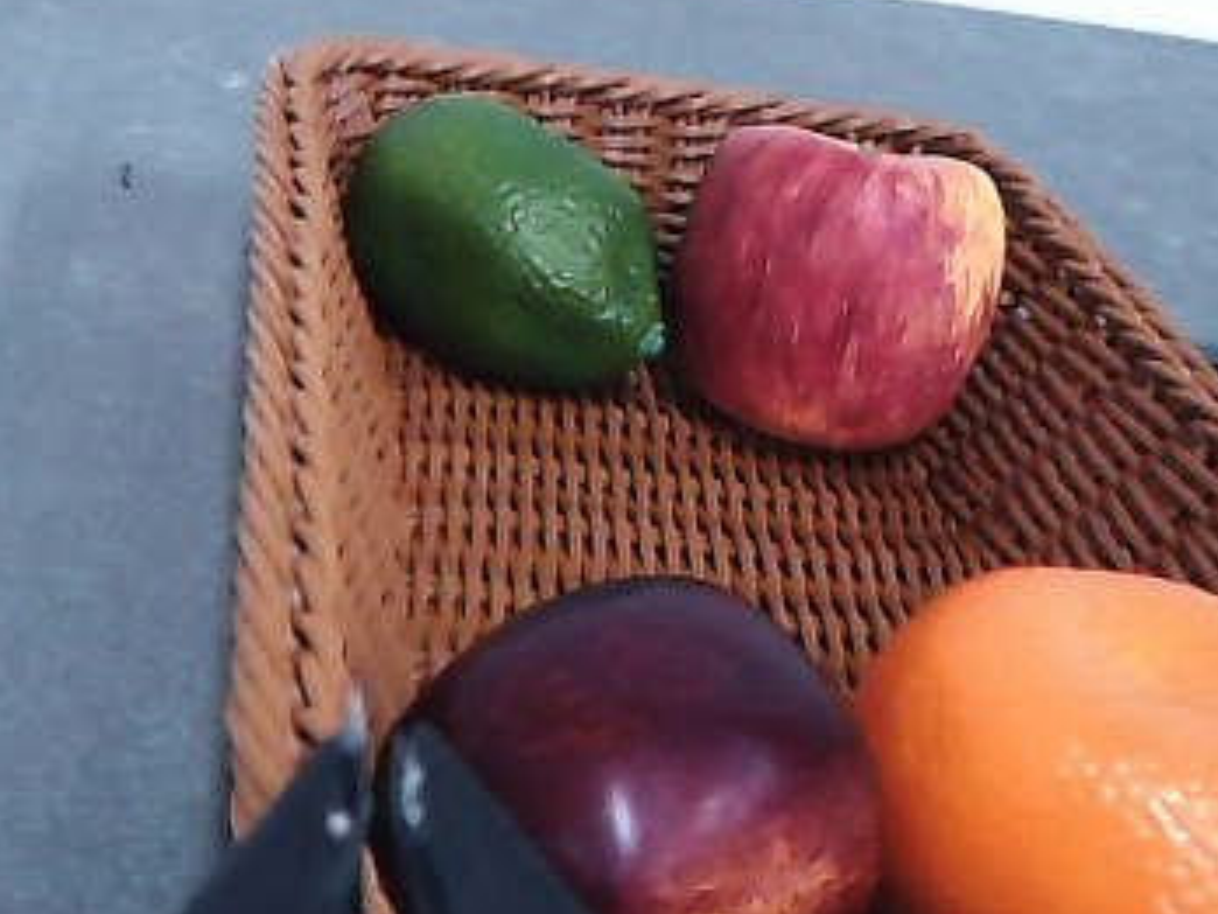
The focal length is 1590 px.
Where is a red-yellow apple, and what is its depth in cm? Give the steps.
Position in the image: (834, 260)
Endpoints: (676, 261), (989, 322)
Apparent span = √((989 − 676)² + (322 − 261)²) = 319 px
Physical span ≈ 6.8 cm
Depth = focal length × physical span / apparent span = 1590 × 6.8 / 319 = 33.9 cm
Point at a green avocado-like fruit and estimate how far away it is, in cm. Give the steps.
Position in the image: (502, 243)
Endpoints: (359, 162), (664, 342)
Apparent span = √((664 − 359)² + (342 − 162)²) = 354 px
Physical span ≈ 8.1 cm
Depth = focal length × physical span / apparent span = 1590 × 8.1 / 354 = 36.4 cm
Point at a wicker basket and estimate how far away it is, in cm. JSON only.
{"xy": [425, 502], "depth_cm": 33.3}
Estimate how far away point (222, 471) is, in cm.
34.8
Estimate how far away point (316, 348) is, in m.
0.276
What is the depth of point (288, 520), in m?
0.236
